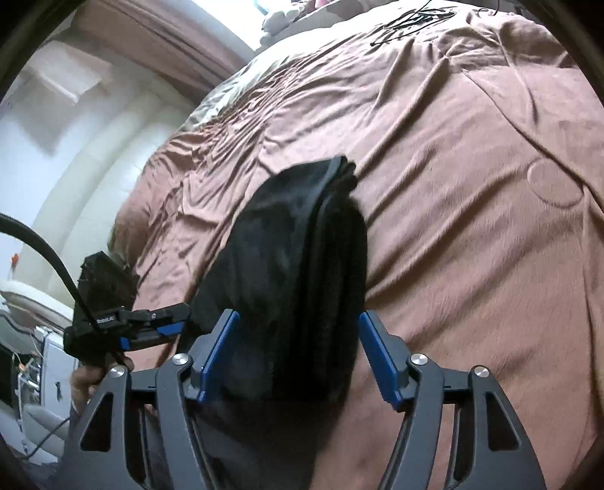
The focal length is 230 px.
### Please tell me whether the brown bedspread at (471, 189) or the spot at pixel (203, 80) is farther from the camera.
The spot at pixel (203, 80)

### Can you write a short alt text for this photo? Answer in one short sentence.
A wrist-camera view of two grippers near a folded dark cloth on a bed.

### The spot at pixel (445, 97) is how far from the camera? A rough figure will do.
About 20 centimetres

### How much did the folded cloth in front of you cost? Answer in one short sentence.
I can't tell its price from a photo.

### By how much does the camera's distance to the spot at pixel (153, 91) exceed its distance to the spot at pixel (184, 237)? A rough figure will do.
About 64 centimetres

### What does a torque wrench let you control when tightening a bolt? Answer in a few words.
How tightly it's turned

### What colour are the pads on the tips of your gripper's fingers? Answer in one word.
Blue

